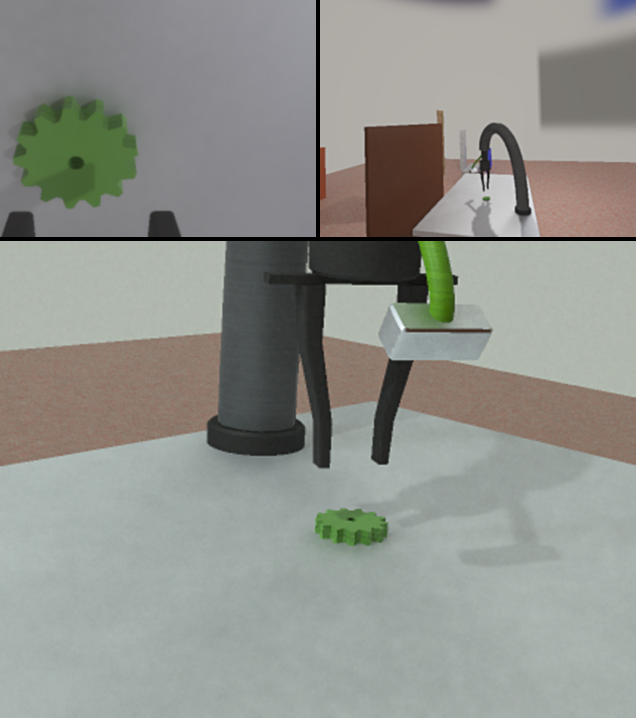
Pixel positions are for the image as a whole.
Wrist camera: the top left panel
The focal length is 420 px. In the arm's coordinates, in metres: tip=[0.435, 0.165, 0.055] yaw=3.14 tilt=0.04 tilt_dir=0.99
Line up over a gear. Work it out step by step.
Gear: pixel (81, 141)
Spot straight below the gripper: (94, 148)
Offset right in the picture ≈ -0.005 m
Offset up in the picture ≈ 0.003 m
Picture right, in the arm's axes = (cos(yaw), sin(yaw)) = (cos(3.14), sin(3.14)) = (-1.000, 0.002)
Picture up, in the arm's axes = (-sin(yaw), cos(yaw)) = (-0.002, -1.000)
Move = offset right · picture right + offset up · picture up = -0.005 · (-1.000, 0.002) + 0.003 · (-0.002, -1.000) = (0.005, -0.003) m
Target = tip + move = (0.435, 0.165) + (0.005, -0.003) = (0.440, 0.162) m
Distance to move = √(0.005² + (-0.003)²) = 0.006 m
Lined up before moving (within 0.02 m)? 0.006 < 0.02, so yes
